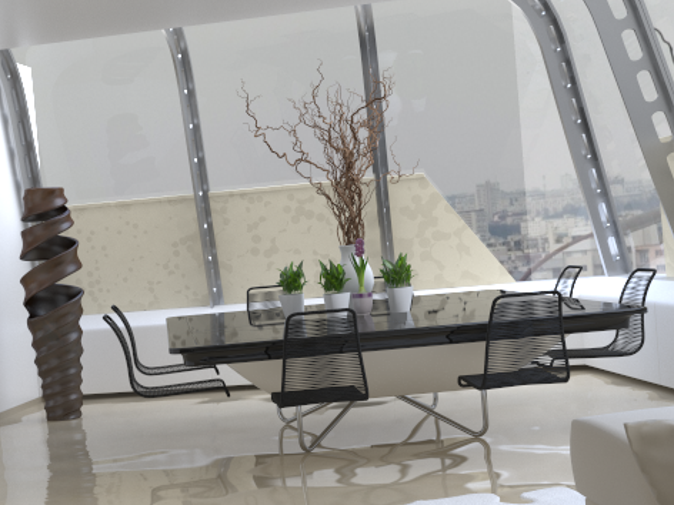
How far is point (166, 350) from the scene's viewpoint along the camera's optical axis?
10.8 meters

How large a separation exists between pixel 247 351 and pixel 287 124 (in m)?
4.60

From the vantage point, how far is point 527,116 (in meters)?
10.6

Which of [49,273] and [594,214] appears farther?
[594,214]

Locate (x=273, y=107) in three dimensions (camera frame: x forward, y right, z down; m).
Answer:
(10.76, -0.54, -1.22)

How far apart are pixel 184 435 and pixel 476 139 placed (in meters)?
3.82

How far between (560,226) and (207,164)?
3.03m

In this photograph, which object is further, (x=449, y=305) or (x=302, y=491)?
(x=449, y=305)

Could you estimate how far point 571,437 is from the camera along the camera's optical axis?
2729mm

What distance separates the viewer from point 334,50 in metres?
10.6

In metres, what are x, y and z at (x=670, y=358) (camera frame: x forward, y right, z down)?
(8.72, 2.21, 0.72)

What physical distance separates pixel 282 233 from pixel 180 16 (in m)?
2.61

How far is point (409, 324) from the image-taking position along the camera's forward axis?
22.3 ft

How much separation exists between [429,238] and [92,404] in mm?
3197

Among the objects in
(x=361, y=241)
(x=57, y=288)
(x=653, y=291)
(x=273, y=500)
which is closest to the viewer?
(x=273, y=500)

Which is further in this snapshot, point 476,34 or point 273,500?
point 476,34

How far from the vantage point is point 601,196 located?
35.2 feet

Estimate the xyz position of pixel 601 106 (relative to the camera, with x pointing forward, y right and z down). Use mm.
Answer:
(10151, 2033, -1127)

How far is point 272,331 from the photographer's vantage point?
7.04 meters

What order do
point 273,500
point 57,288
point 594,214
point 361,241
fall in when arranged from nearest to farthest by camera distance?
point 273,500
point 361,241
point 57,288
point 594,214

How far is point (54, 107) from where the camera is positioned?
35.8 feet

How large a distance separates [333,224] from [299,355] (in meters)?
4.50

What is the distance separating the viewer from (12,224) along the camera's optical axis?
1067cm
